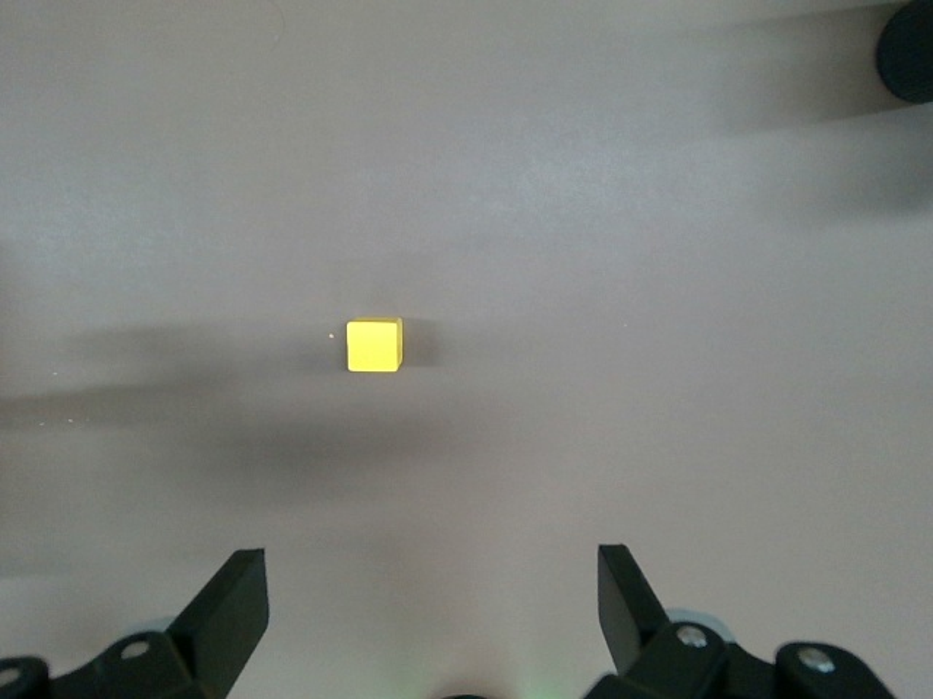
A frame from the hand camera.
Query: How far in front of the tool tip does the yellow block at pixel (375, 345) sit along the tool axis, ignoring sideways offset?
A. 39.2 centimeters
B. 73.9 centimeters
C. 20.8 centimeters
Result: A.
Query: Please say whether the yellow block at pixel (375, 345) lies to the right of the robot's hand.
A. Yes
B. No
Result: B.
